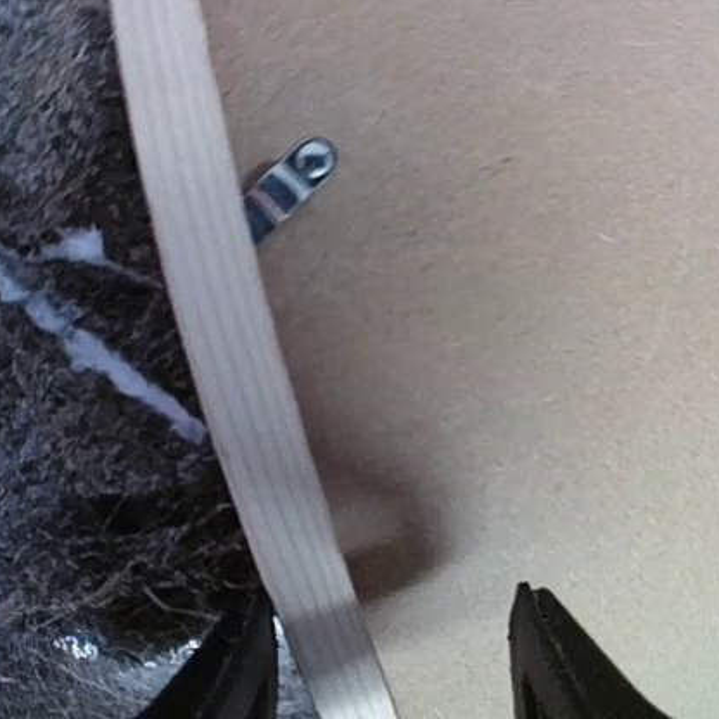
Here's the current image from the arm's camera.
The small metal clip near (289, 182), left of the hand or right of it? Looks like left.
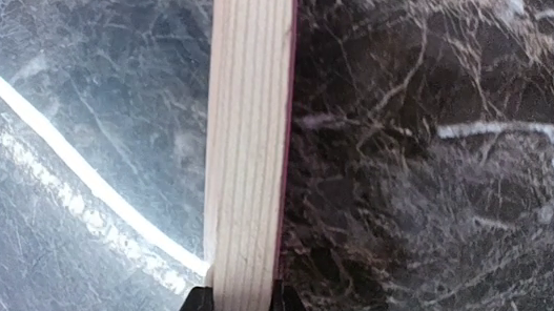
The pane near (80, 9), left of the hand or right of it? Looks like left.
